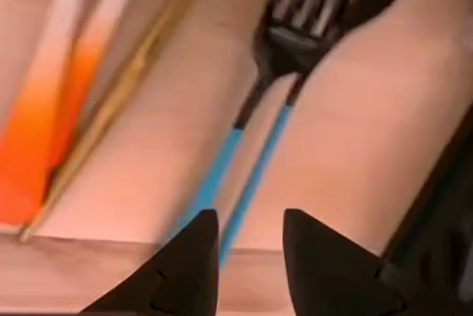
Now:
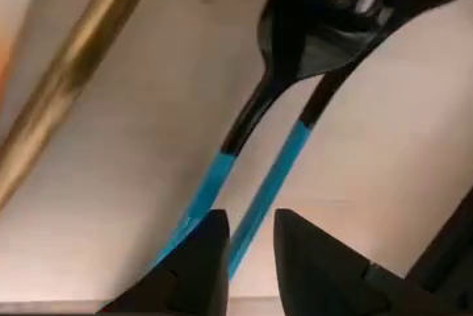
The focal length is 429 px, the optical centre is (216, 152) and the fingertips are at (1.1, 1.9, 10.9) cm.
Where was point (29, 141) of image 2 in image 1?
[106, 116]
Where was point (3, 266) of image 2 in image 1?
[81, 208]
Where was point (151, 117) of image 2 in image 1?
[185, 102]
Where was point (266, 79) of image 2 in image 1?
[258, 78]
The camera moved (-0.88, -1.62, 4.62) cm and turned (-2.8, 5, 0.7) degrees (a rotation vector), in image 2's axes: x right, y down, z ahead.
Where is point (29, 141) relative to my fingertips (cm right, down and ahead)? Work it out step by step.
Same point in image 1: (106, 116)
Lens distortion: small
Without the rotation = (106, 116) rotated by (2.8, -5, -0.7) degrees = (64, 95)
Parallax in y = 95 - 141 = -46 px
Pixels from centre = 95 - 152 = -57 px
Depth = (focal length × move down - pixels from centre × move ahead) / parallax = (429 × (-1.62) - (-57) × 4.62) / (-46) = (-694.98 - (-263.34)) / (-46) = -431.64 / (-46) = 9.4 cm
Right of the camera = (x - centre x) × depth / focal length = (29 - 216) × 9.4 / 429 = -4.1 cm
Down from the camera = (y - centre y) × depth / focal length = (141 - 152) × 9.4 / 429 = -0.2 cm
Offset = (right, down, depth) - fingertips = (-4.1, -0.2, 9.4) - (1.1, 1.9, 10.9) = (-5.2, -2.1, -1.5) cm
Between the fingers? no
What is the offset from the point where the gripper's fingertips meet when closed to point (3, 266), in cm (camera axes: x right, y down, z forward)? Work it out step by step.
Same point in image 1: (81, 208)
Lens distortion: small
Without the rotation = (81, 208) rotated by (2.8, -5, -0.7) degrees = (40, 190)
Parallax in y = 190 - 266 = -76 px
Pixels from centre = 190 - 152 = 38 px
Depth = (focal length × move down - pixels from centre × move ahead) / parallax = (429 × (-1.62) - 38 × 4.62) / (-76) = (-694.98 - 175.56) / (-76) = -870.54 / (-76) = 11.5 cm
Right of the camera = (x - centre x) × depth / focal length = (3 - 216) × 11.5 / 429 = -5.7 cm
Down from the camera = (y - centre y) × depth / focal length = (266 - 152) × 11.5 / 429 = 3.1 cm
Offset = (right, down, depth) - fingertips = (-5.7, 3.1, 11.5) - (1.1, 1.9, 10.9) = (-6.8, 1.2, 0.6) cm
Between the fingers? no
